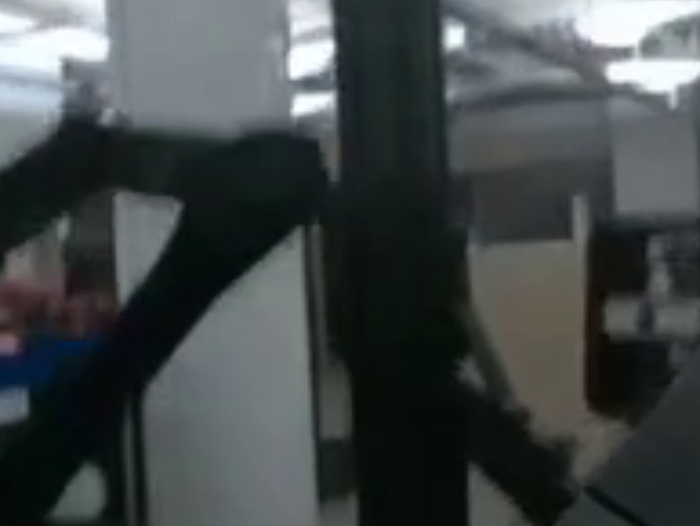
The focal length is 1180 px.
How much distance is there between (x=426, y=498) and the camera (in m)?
0.467

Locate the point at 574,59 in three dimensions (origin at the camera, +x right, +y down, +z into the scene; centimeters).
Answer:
(84.5, -76.9, 438.5)

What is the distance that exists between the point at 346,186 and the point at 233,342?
3561 mm

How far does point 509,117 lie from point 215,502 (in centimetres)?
167.8

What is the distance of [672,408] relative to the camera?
0.087 metres

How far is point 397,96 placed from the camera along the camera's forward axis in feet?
1.536

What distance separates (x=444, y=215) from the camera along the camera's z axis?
470 millimetres

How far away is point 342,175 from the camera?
47.7 cm

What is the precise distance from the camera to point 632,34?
4355mm

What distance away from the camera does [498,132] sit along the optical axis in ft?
14.414

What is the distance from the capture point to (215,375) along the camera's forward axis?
400.5 cm

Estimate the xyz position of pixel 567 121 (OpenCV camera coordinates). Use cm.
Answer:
(81.4, -53.1, 437.3)

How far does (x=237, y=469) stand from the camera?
4035mm

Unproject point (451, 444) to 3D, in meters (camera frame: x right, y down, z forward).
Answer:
(0.040, 0.070, 0.465)
